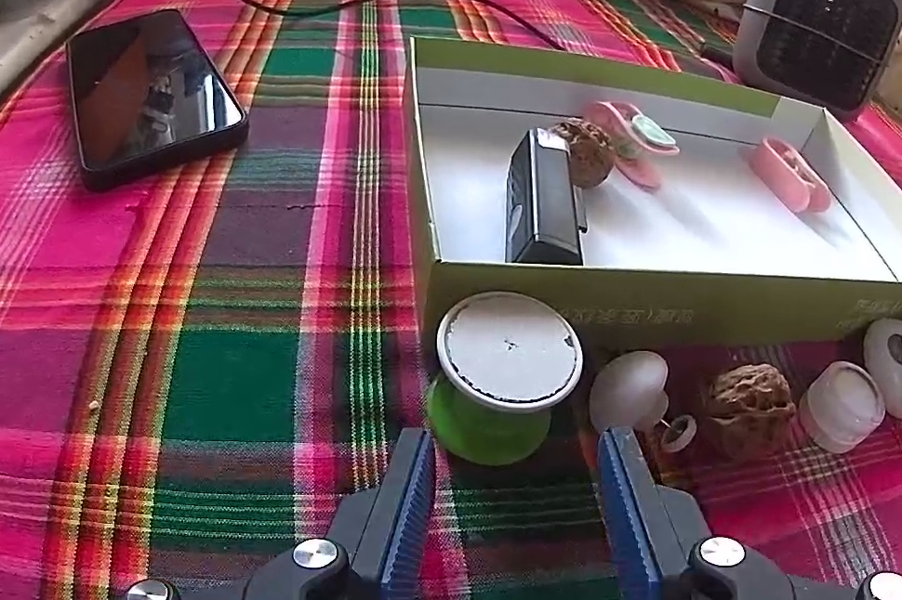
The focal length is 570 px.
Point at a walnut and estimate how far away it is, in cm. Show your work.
Position in the image: (590, 151)
Endpoints: (576, 118), (601, 183)
Size in pixels = sqrt((601 - 576)**2 + (183 - 118)**2) = 70 px
Real size ~ 2.8 cm
Depth = focal length * real size / size in pixels = 570 * 2.8 / 70 = 22.8 cm
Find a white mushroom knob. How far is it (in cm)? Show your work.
Position in the image: (630, 387)
Endpoints: (590, 391), (664, 391)
Size in pixels = 664 - 590 = 74 px
Real size ~ 1.9 cm
Depth = focal length * real size / size in pixels = 570 * 1.9 / 74 = 14.6 cm
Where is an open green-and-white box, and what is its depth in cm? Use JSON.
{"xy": [662, 300], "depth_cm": 15.8}
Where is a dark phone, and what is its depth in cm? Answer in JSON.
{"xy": [152, 96], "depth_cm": 20.7}
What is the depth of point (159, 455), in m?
0.12
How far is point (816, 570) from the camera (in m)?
0.14
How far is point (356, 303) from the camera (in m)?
0.17
